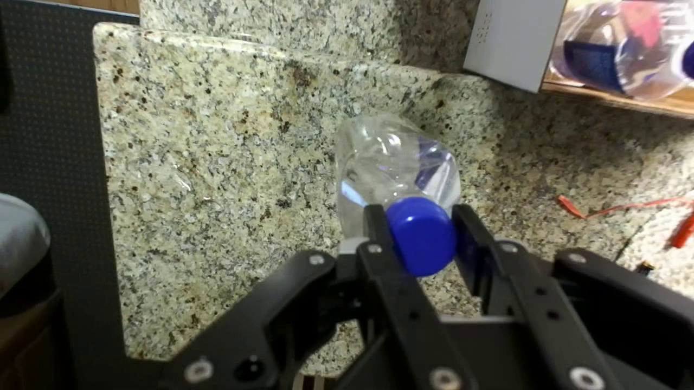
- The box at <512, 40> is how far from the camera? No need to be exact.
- 40 cm or so.
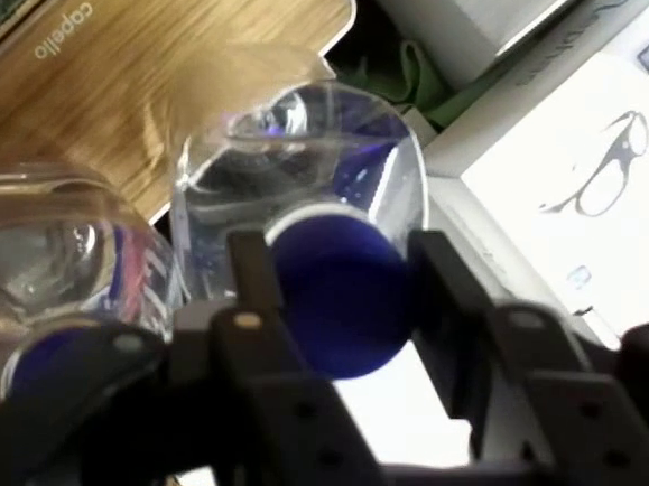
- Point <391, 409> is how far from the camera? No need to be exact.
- 34 cm or so.
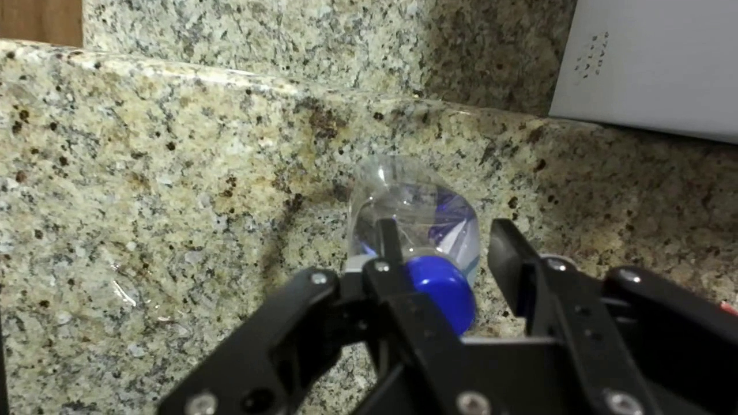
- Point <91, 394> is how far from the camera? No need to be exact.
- 35 cm or so.
